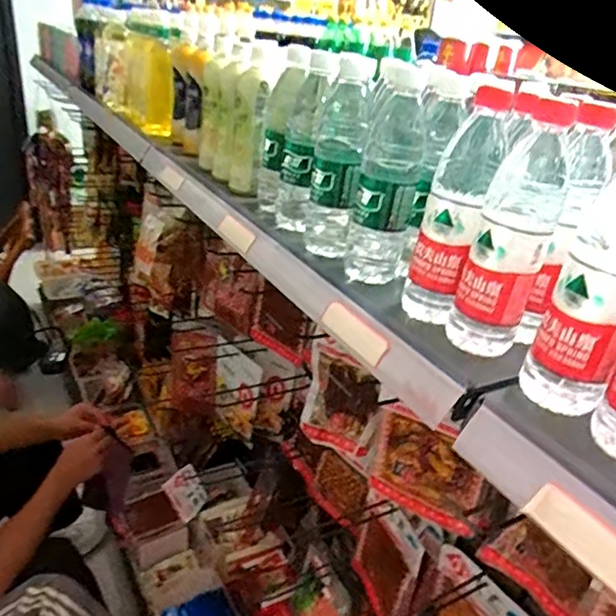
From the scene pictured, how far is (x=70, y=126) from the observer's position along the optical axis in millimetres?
2454

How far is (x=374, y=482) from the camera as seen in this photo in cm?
83.1

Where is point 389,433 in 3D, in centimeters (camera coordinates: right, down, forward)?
(11.8, 18.2, 78.0)

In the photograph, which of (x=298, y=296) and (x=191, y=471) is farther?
(x=191, y=471)

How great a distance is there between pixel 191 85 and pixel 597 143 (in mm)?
801

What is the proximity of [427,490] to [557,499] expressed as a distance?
1.381 feet

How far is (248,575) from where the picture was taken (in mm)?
1374

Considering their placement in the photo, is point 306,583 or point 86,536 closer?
point 306,583

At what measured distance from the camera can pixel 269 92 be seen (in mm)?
794

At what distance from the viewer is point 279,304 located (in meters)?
1.135

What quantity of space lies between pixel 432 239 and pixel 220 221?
1.260 feet

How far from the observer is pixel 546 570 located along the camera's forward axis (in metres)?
0.663

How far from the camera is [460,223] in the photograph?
1.618 feet

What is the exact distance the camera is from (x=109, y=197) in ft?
7.392

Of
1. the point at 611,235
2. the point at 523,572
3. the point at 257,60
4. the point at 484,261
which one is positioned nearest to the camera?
the point at 611,235

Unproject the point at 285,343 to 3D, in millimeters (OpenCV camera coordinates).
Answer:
(-49, 77, 1184)

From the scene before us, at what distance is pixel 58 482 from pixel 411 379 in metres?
0.959

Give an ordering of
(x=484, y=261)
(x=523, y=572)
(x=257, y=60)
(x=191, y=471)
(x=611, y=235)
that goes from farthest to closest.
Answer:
(x=191, y=471)
(x=257, y=60)
(x=523, y=572)
(x=484, y=261)
(x=611, y=235)

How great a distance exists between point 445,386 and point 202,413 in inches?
53.01

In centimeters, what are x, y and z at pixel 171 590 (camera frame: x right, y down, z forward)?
(-33.9, 70.2, 133.8)

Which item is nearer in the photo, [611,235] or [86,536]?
[611,235]

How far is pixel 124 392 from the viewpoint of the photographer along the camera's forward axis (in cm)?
187.7

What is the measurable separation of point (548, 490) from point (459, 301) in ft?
0.605
